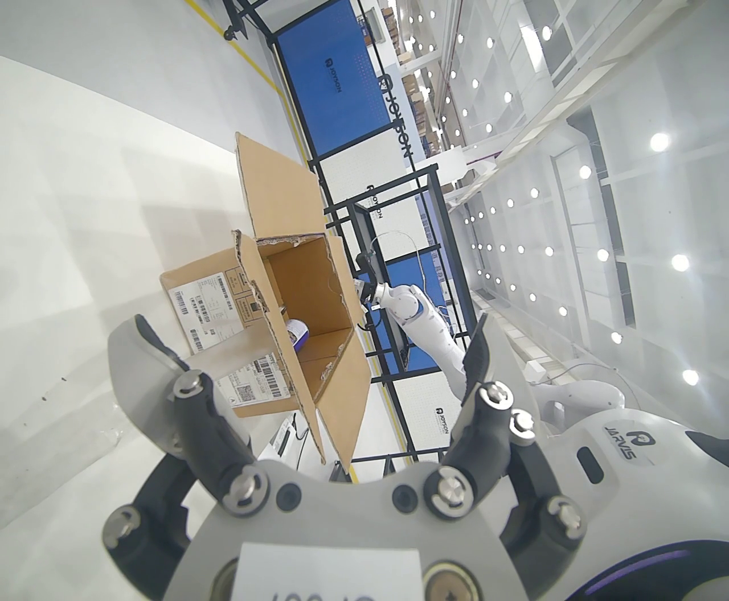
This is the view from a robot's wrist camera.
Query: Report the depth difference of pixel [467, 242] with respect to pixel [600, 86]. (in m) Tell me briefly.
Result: Depth difference is 3.10 m.
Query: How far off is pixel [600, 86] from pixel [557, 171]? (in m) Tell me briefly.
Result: ~1.33 m
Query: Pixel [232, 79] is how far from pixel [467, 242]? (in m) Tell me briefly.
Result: About 5.45 m apart.
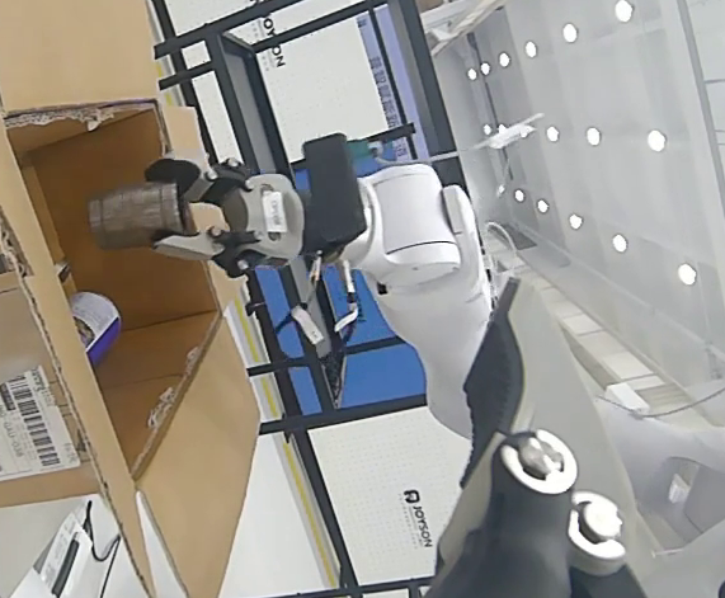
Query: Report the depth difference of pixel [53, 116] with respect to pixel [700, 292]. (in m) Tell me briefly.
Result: Depth difference is -5.23 m.
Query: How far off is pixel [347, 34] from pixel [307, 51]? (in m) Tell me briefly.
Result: ~0.21 m
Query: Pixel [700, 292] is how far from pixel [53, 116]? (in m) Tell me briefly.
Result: About 5.97 m apart.
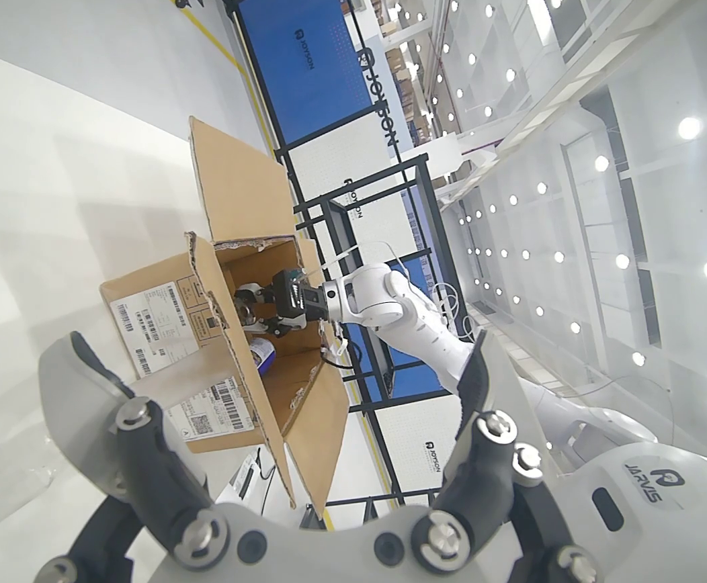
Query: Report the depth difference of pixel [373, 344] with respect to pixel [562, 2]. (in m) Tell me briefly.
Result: Depth difference is -2.39 m.
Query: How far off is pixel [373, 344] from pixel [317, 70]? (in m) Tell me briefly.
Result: ~3.04 m
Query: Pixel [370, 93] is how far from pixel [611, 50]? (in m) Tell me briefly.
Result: About 2.52 m apart.
